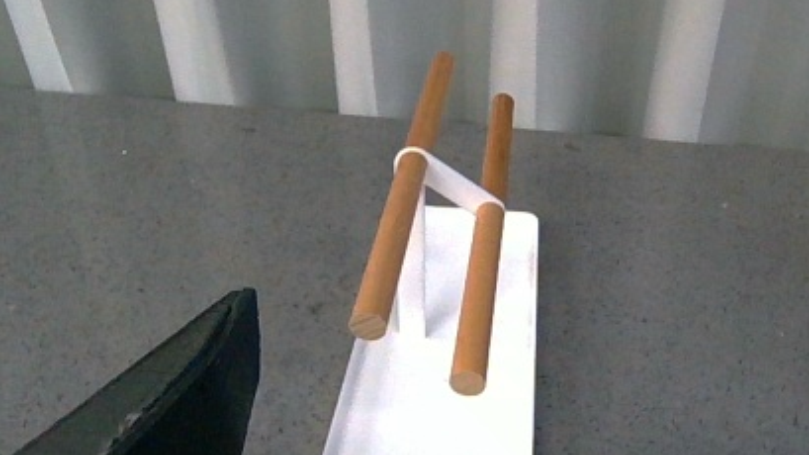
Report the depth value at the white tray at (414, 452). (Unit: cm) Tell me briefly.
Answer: Roughly 41.4 centimetres from the viewpoint.
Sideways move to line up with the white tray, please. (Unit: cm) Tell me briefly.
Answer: Should be 5.6 centimetres left.
